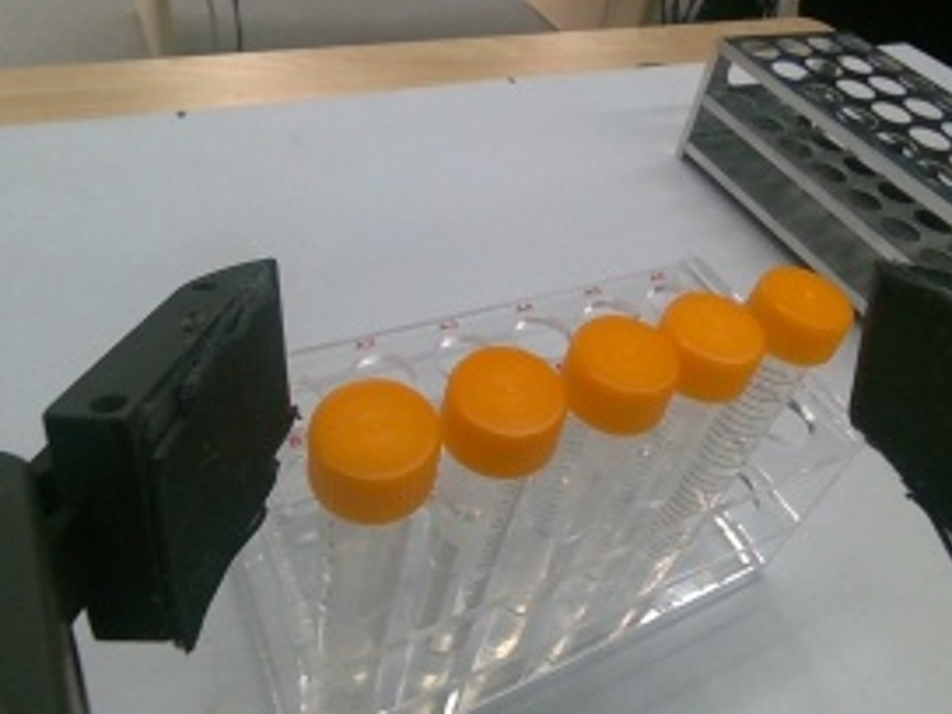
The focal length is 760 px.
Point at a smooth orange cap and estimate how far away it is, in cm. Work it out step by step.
Location: (719, 337)
Opposite edges: (699, 293), (733, 396)
Size in pixels = √((733 - 699)² + (396 - 293)²) = 108 px
Real size ≈ 2.2 cm
Distance = focal length · real size / size in pixels = 760 · 2.2 / 108 = 15.5 cm
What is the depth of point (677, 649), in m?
0.224
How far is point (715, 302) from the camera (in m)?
0.153
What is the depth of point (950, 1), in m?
1.215
